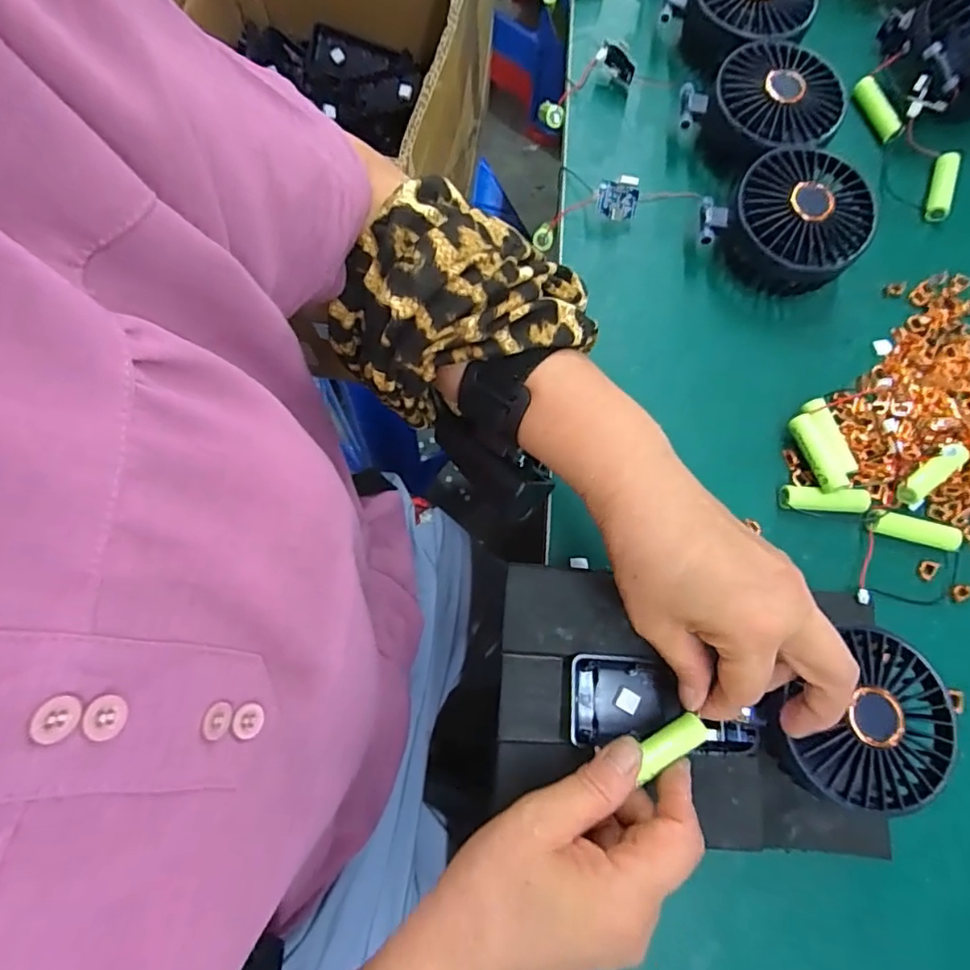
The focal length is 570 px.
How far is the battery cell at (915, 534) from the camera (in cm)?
34.4
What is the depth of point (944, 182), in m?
0.40
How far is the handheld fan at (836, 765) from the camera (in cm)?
28.7
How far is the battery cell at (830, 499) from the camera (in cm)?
34.6
